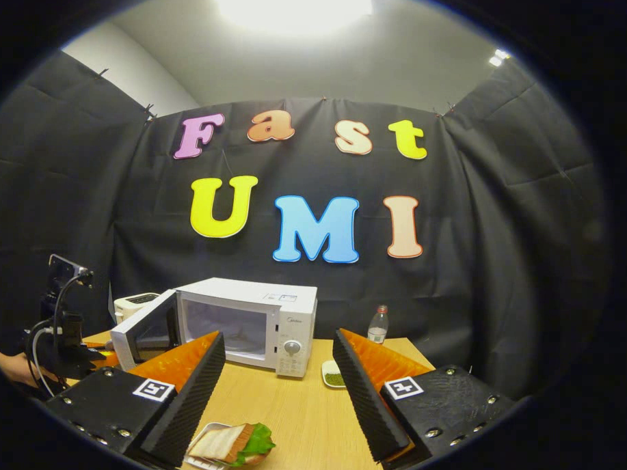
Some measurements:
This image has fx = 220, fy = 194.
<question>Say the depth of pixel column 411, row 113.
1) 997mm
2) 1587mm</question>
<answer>1)</answer>
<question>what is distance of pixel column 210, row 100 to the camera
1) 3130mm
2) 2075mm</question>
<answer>2)</answer>
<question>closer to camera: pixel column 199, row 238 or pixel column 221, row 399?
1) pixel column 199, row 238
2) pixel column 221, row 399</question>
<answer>2)</answer>
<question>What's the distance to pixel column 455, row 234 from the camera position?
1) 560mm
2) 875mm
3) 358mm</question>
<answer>2)</answer>
